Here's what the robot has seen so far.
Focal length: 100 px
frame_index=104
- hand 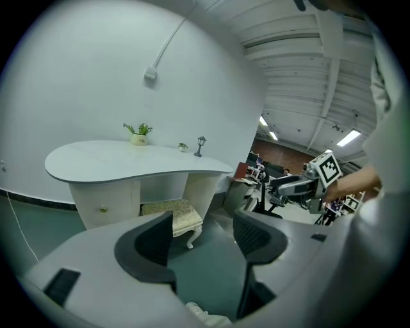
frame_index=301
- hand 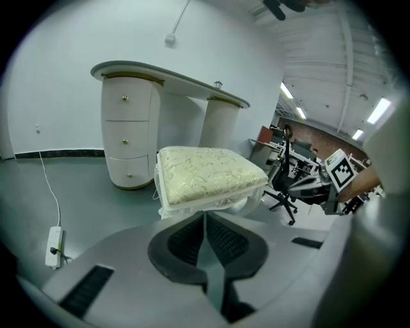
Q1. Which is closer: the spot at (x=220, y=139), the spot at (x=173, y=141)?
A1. The spot at (x=220, y=139).

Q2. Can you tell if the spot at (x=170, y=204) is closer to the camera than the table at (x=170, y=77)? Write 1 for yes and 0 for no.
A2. 1

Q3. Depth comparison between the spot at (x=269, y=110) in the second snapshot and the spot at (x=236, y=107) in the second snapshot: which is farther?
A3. The spot at (x=269, y=110) in the second snapshot.

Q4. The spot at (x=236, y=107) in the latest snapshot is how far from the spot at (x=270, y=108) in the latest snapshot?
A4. 1268 mm.

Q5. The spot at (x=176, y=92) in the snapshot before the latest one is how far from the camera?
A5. 788 mm.

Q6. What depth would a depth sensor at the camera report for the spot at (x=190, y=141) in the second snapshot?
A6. 1120 mm.

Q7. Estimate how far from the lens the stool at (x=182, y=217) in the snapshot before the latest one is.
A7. 618 mm.

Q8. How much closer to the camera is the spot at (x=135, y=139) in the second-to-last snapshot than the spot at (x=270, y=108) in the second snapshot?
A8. 742 mm.

